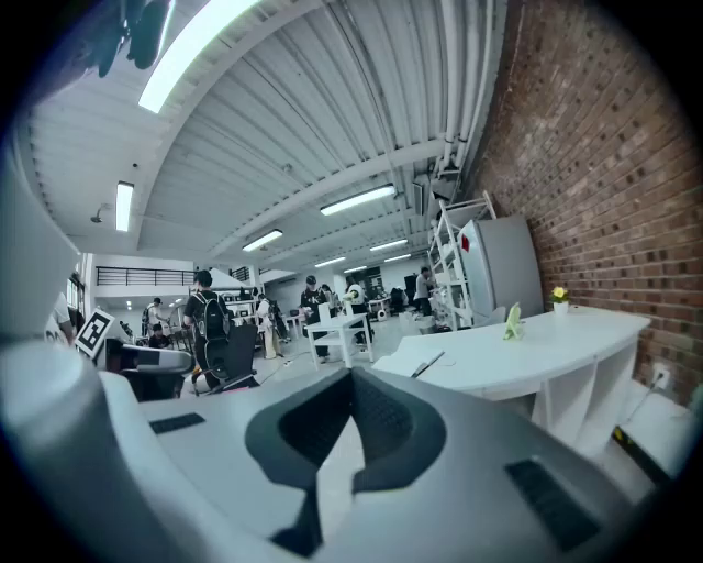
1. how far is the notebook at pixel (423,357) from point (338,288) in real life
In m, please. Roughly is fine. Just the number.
4.5
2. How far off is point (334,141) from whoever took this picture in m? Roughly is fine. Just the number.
1.7
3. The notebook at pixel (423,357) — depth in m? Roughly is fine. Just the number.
0.7
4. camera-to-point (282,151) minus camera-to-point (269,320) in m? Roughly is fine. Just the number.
-1.7
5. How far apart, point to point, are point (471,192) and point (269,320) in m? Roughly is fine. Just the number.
4.5
